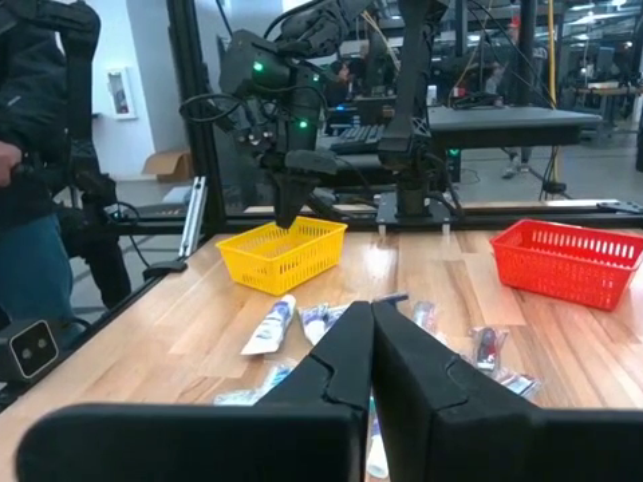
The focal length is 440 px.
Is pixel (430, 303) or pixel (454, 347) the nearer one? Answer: Between pixel (430, 303) and pixel (454, 347), the one more in the foreground is pixel (454, 347).
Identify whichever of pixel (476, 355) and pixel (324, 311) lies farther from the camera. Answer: Seen from the camera, of pixel (476, 355) and pixel (324, 311) the further one is pixel (324, 311).
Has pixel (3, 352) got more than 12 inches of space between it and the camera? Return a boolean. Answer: True
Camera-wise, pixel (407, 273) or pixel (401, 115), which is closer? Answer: Checking pixel (407, 273) against pixel (401, 115), the one with less depth is pixel (407, 273).
